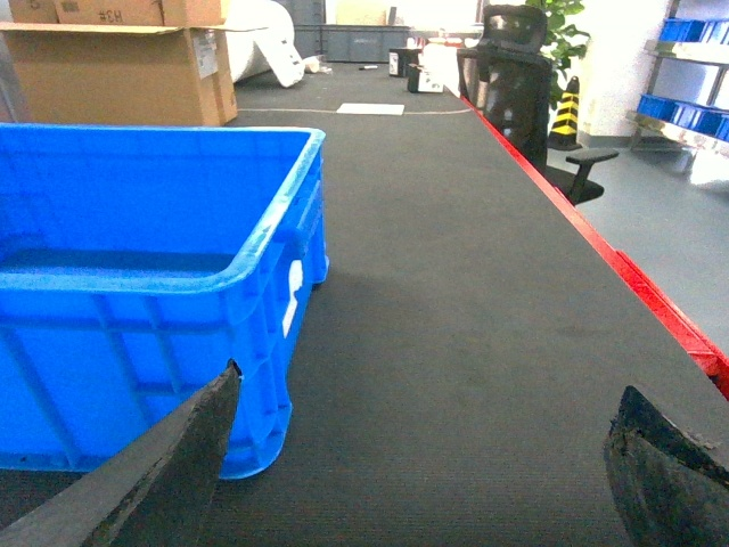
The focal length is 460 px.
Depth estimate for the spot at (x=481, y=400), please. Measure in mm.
391 mm
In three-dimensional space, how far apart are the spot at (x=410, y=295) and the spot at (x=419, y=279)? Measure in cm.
4.1 cm
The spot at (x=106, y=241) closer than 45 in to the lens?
yes
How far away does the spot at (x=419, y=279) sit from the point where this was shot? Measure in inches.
22.3 in
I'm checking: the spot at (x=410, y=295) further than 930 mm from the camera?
no
